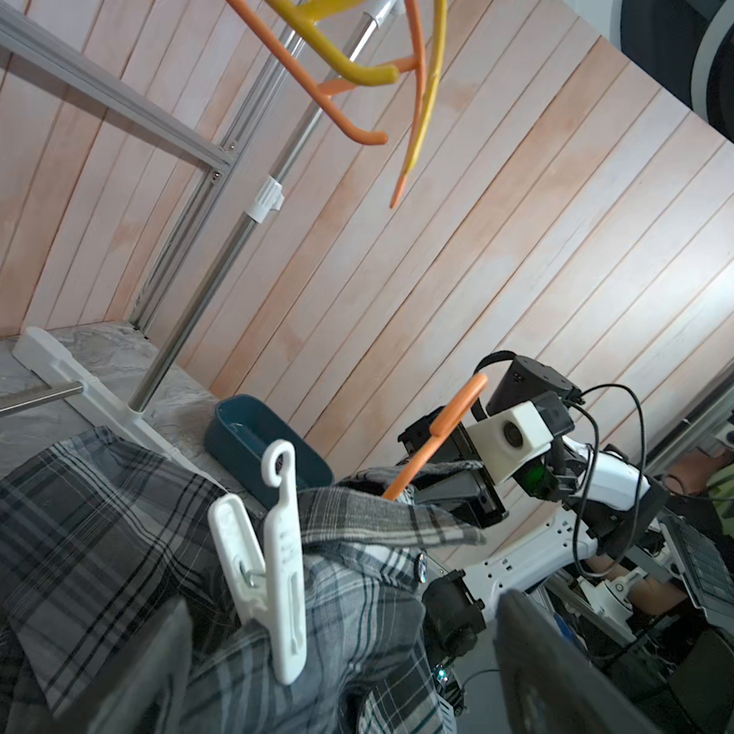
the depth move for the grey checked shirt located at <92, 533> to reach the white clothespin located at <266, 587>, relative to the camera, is closer
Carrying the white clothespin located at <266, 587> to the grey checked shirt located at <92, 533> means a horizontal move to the left in the frame.
